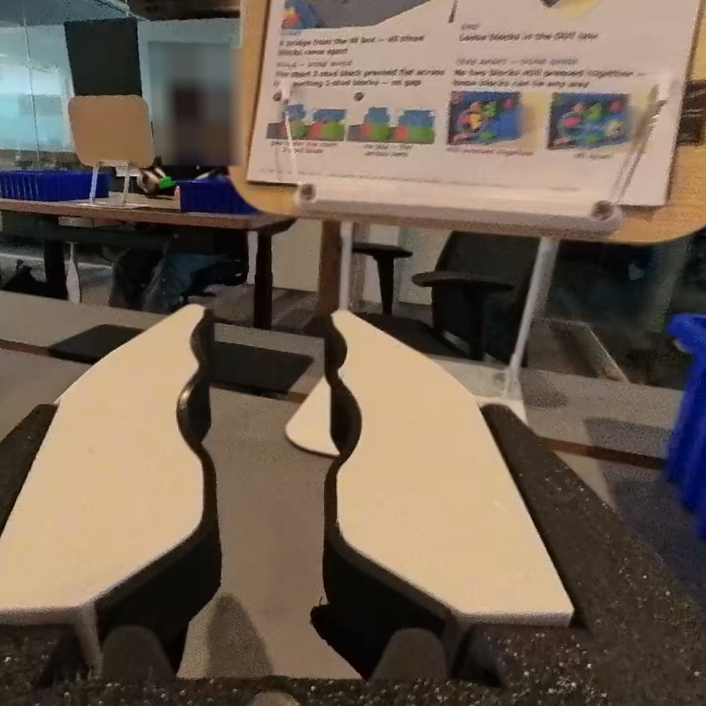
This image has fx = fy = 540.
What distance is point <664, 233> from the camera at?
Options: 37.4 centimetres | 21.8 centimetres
37.4 centimetres
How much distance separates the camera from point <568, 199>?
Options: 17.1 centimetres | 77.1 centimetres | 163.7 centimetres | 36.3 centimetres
36.3 centimetres
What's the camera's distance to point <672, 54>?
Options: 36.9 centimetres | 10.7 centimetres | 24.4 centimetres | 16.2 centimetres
36.9 centimetres
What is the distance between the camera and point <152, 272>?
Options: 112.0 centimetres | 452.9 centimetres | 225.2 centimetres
225.2 centimetres
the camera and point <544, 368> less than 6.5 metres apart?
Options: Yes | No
Yes
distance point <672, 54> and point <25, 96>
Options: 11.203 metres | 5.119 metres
5.119 metres
